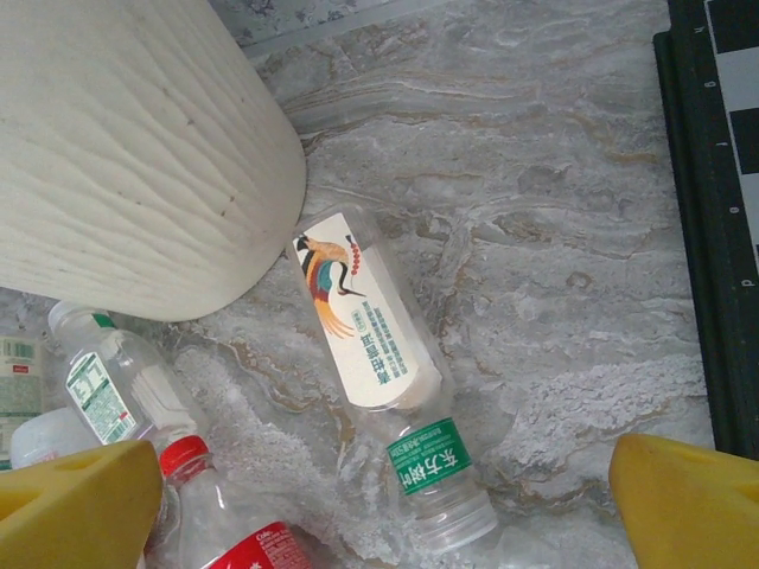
the chequered board at (724, 178) range from camera (inches) = 9.6
the chequered board at (724, 178) offset above or below gripper aim (wrist camera) (inches) = up: 0.8
end effector lateral offset to the chequered board at (724, 178) (inches) = right: 7.1
